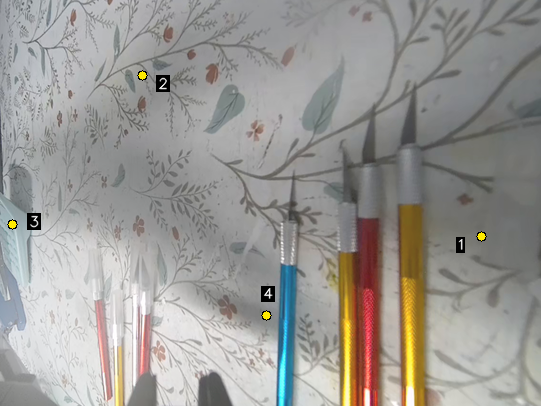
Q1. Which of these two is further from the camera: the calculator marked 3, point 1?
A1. The calculator marked 3.

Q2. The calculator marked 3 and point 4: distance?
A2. ~42.9cm.

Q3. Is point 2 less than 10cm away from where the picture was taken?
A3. No.

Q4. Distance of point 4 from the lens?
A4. ~18.4cm.

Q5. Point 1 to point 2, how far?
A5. ~22.7cm.

